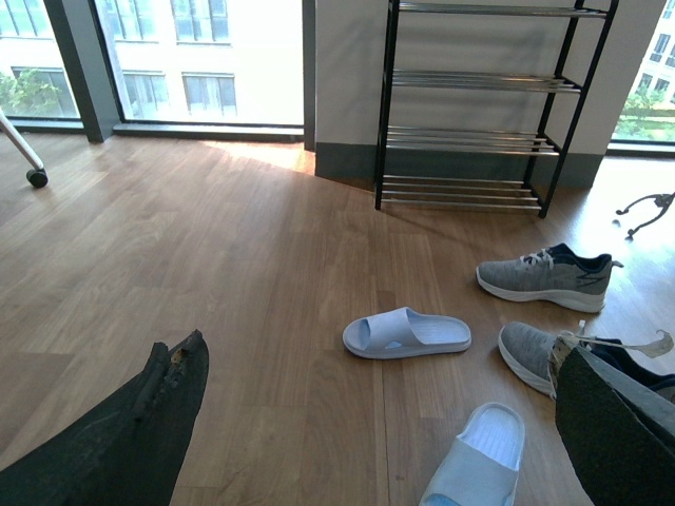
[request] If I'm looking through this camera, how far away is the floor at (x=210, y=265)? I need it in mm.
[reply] 998
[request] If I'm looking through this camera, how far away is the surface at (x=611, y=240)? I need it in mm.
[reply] 1087
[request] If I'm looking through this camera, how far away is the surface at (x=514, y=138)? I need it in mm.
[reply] 1306
